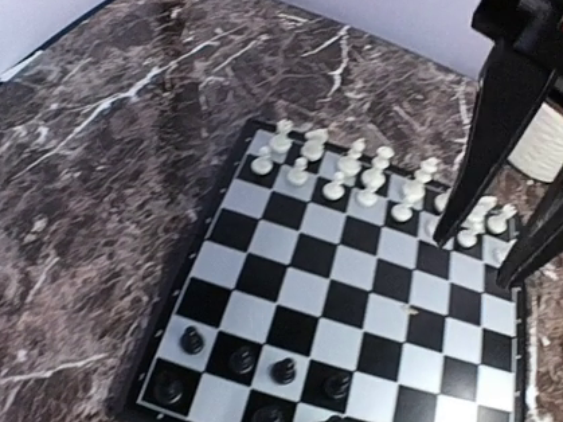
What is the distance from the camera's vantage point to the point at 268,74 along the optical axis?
0.50 meters

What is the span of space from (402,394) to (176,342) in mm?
154

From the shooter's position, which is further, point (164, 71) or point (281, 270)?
point (164, 71)

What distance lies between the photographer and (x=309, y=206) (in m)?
0.37

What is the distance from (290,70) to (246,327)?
0.32 metres

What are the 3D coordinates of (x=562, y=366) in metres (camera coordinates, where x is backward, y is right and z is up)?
(-0.332, 0.243, -0.132)

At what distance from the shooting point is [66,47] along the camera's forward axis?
48.1 centimetres

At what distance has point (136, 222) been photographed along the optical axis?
355 mm

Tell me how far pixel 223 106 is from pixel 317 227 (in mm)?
174

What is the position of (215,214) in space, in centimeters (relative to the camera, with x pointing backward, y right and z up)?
(-35.2, -5.0, -0.2)

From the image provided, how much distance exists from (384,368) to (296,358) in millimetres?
62

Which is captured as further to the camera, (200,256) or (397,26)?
(397,26)

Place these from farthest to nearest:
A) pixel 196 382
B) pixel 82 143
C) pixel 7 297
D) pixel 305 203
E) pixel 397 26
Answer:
pixel 397 26 → pixel 82 143 → pixel 305 203 → pixel 7 297 → pixel 196 382

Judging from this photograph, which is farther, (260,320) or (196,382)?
(260,320)

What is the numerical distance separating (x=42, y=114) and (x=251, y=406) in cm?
33.9

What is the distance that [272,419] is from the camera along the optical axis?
0.836 ft

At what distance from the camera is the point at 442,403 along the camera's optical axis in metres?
0.28

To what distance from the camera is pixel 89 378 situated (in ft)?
0.90

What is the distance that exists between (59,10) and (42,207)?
313mm

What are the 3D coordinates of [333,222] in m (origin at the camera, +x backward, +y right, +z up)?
(-0.365, 0.042, -0.009)

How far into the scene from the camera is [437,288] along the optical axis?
34.2 centimetres

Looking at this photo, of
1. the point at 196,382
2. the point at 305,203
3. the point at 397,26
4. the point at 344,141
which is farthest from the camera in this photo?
the point at 397,26

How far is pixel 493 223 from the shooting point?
38.6cm
